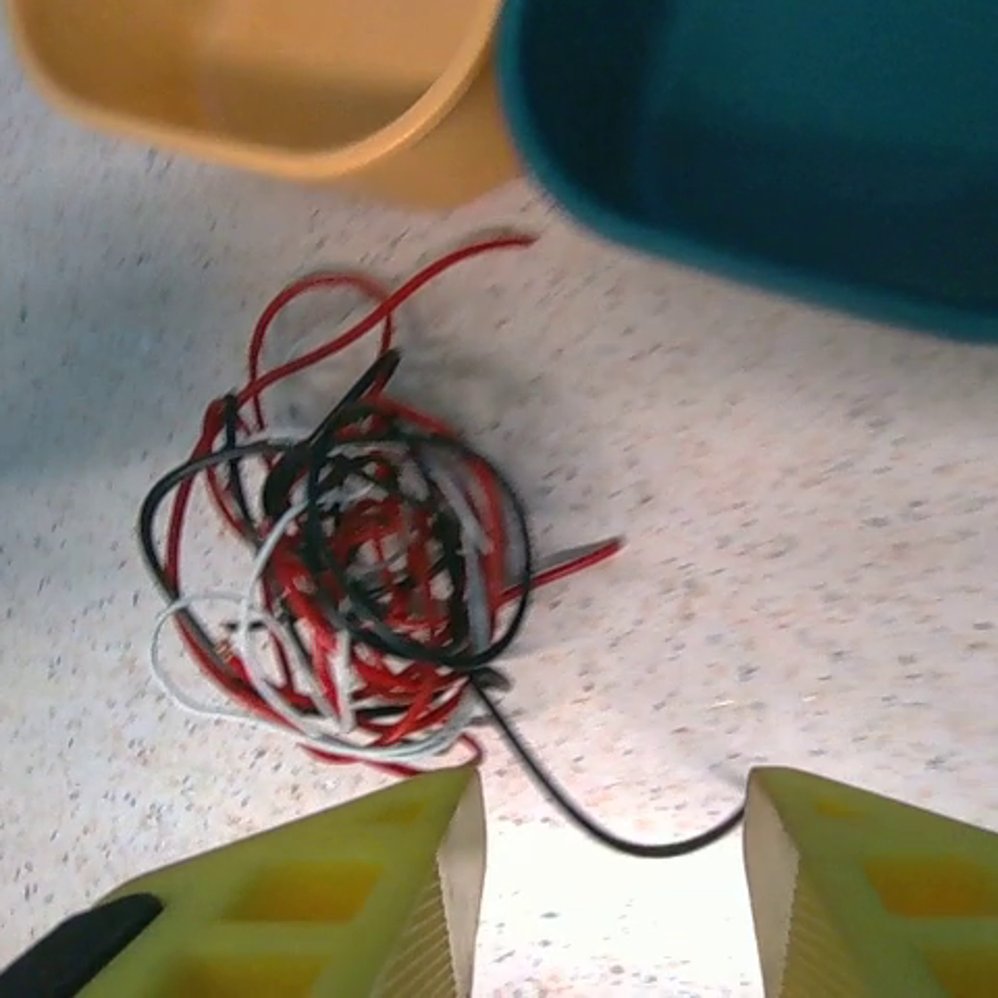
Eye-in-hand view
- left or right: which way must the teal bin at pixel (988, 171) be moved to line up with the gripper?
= left
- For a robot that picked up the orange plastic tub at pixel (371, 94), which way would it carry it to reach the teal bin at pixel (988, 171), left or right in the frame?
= right
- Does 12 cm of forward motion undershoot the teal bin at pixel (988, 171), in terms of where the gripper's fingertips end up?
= Yep
